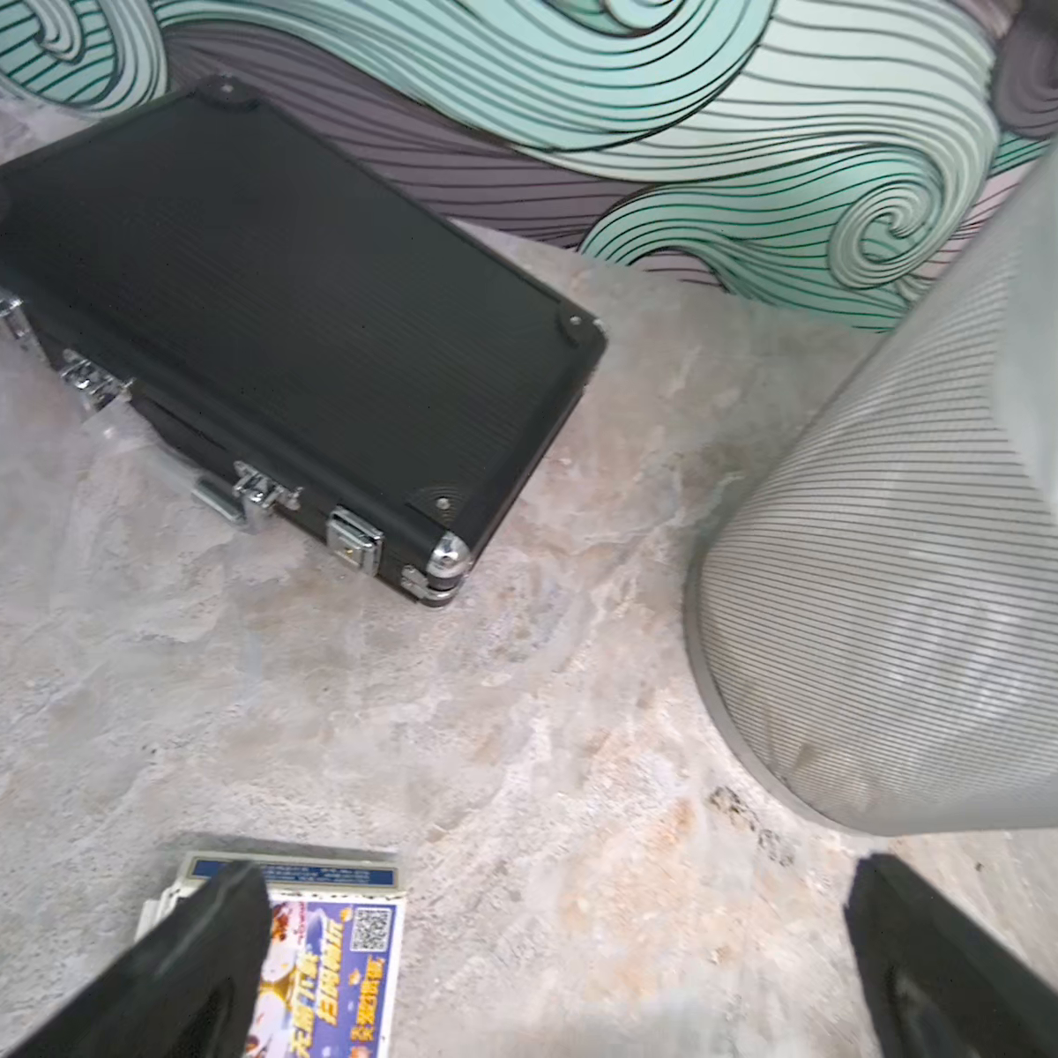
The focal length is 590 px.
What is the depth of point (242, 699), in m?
0.28
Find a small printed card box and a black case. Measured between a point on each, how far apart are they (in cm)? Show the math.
Small printed card box: pixel (328, 953), depth ≈ 23.8 cm
Black case: pixel (273, 303), depth ≈ 30.8 cm
Offset across the image ≈ 27.6 cm
Depth offset = 30.8 − 23.8 = 7.0 cm
Straight-line distance = √(offset across the image² + depth offset²) = √(27.6² + 7.0²) = 28.5 cm
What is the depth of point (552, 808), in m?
0.31
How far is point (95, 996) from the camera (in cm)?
6.6
